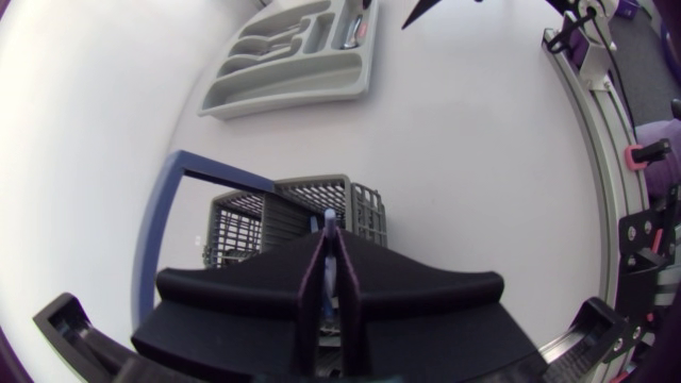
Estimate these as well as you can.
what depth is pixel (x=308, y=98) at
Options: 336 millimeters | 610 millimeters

336 millimeters

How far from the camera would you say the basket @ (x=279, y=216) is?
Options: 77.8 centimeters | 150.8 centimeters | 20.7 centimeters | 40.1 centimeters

20.7 centimeters

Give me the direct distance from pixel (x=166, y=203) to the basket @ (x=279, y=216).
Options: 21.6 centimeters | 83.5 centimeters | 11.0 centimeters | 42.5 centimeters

11.0 centimeters

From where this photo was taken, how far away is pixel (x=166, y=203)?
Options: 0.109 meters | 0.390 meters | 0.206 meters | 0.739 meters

0.109 meters

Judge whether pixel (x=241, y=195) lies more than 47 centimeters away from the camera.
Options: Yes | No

No

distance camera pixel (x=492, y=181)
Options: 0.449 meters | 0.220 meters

0.220 meters

